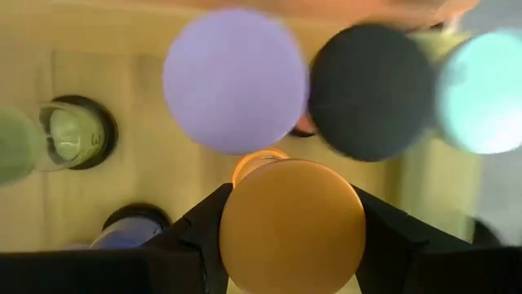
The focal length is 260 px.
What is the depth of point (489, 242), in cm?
18.7
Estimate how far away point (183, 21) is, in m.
0.167
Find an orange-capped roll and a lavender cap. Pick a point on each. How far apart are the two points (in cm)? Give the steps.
Orange-capped roll: at (291, 220), depth ≈ 7.4 cm
Lavender cap: at (235, 80), depth ≈ 7.9 cm
Gap across the image ≈ 4.4 cm
Depth gap = 7.9 − 7.4 = 0.5 cm
Distance = √(gap across the image² + depth gap²) = √(4.4² + 0.5²) = 4.4 cm
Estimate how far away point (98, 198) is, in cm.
17.4
